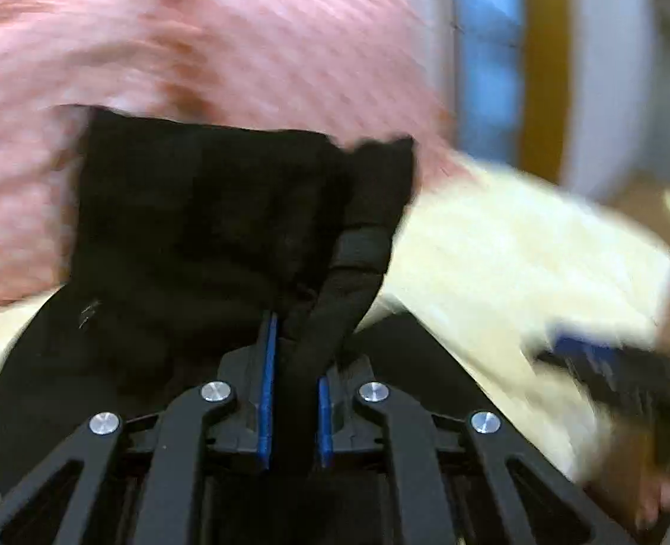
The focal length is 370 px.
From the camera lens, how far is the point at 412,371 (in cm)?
25.9

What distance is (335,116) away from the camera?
474 millimetres

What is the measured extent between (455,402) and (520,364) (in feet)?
0.284

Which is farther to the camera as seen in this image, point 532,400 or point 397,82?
point 397,82

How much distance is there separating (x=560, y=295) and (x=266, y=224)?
0.360 m

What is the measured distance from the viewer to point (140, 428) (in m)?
0.068

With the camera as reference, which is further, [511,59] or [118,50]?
[511,59]

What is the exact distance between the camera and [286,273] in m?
0.134

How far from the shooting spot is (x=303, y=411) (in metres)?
0.093

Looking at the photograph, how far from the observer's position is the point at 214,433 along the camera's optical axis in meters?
0.070

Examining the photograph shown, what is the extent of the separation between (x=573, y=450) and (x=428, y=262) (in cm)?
27.0

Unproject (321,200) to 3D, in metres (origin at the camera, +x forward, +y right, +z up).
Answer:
(0.130, -0.005, 0.026)

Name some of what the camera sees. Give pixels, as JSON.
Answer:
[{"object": "black pants", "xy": [203, 225]}]

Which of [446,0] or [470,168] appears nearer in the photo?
[470,168]

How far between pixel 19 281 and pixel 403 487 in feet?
1.666

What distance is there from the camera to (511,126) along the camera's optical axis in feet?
5.202

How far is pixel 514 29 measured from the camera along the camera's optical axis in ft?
4.235

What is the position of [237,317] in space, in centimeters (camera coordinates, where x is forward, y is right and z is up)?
(13.6, -3.7, -1.8)
